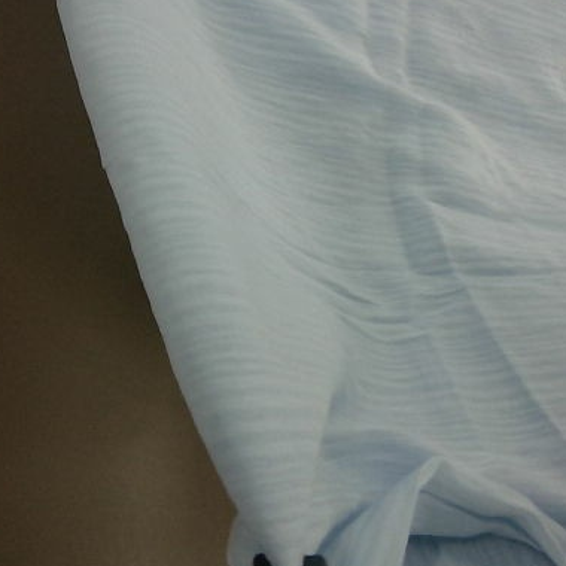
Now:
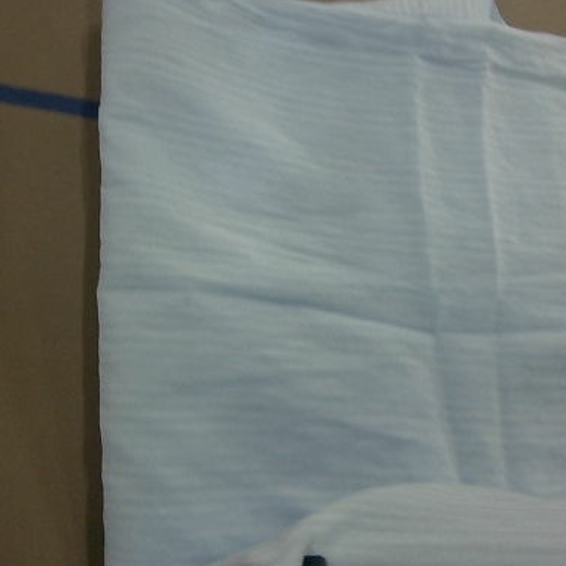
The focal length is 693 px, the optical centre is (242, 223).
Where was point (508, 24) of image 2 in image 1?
out of view
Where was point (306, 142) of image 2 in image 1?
out of view
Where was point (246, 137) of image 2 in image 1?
out of view
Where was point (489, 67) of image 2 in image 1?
out of view
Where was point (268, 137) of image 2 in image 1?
out of view
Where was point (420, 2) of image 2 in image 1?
out of view
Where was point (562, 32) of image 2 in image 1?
out of view
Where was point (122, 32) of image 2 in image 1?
out of view
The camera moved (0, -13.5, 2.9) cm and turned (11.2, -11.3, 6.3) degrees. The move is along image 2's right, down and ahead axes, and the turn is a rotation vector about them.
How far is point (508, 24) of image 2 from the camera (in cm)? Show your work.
Same point in image 1: out of view, so can't triangulate
Estimated depth ≈ 44.0 cm
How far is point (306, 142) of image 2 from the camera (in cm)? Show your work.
Same point in image 1: out of view, so can't triangulate
Estimated depth ≈ 38.4 cm
